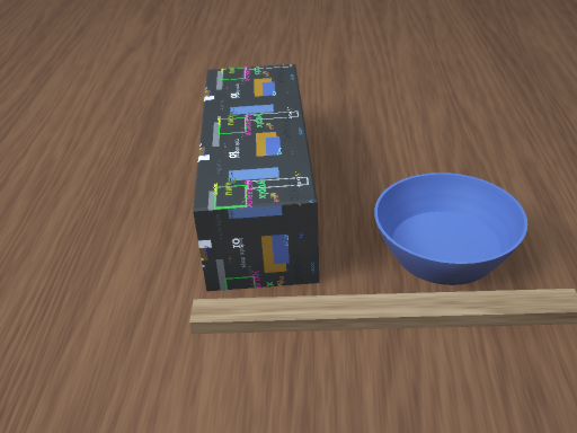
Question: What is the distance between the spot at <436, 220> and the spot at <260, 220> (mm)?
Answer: 86

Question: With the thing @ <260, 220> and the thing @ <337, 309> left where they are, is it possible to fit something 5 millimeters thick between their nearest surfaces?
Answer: Yep

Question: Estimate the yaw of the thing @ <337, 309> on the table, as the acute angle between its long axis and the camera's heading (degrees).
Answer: 88

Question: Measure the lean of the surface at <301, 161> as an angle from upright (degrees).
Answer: 90

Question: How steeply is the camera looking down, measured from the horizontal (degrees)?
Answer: 37

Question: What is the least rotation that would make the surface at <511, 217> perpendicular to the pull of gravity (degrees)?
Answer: 67

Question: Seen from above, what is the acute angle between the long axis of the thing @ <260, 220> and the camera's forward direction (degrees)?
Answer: 1

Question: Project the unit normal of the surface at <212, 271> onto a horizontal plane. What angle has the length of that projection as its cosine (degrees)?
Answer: 0

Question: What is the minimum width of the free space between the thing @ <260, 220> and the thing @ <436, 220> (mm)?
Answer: 24

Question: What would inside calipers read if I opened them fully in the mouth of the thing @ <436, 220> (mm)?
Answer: 57

